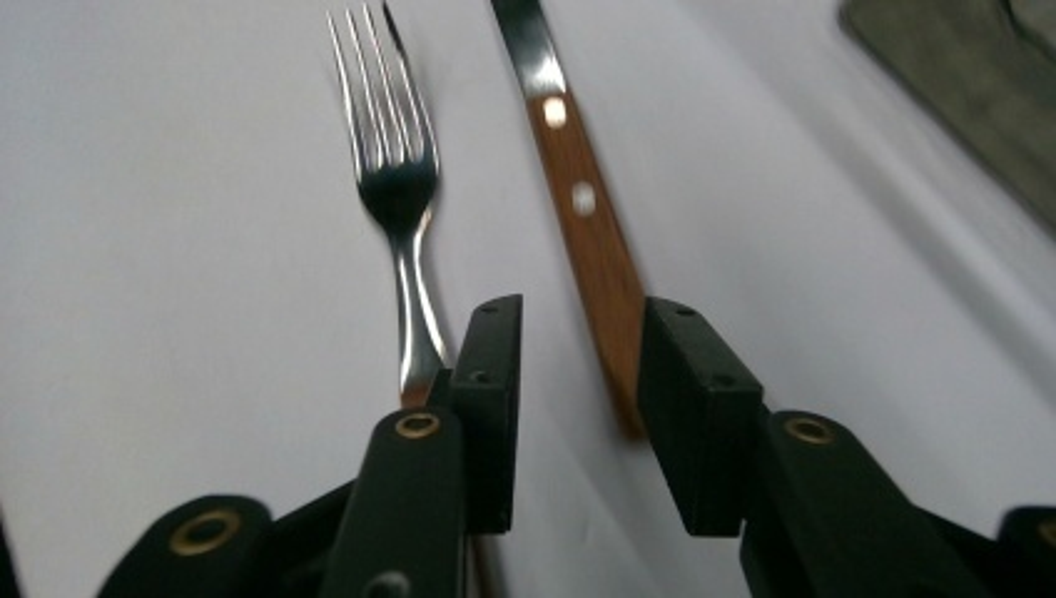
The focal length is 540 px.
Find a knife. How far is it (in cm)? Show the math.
Location: (596, 247)
Edge pixels: (560, 221), (612, 205)
Span in the image = sqrt((612 - 560)^2 + (221 - 205)^2) = 54 px
Real span: about 1.5 cm
Depth = focal length * real span / span in the image = 540 * 1.5 / 54 = 15.0 cm
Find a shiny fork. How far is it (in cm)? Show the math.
Location: (389, 130)
Edge pixels: (366, 210), (432, 198)
Span in the image = sqrt((432 - 366)^2 + (210 - 198)^2) = 67 px
Real span: about 1.9 cm
Depth = focal length * real span / span in the image = 540 * 1.9 / 67 = 15.3 cm
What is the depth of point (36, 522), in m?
0.133
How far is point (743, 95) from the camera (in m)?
0.155
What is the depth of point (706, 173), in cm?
14.9
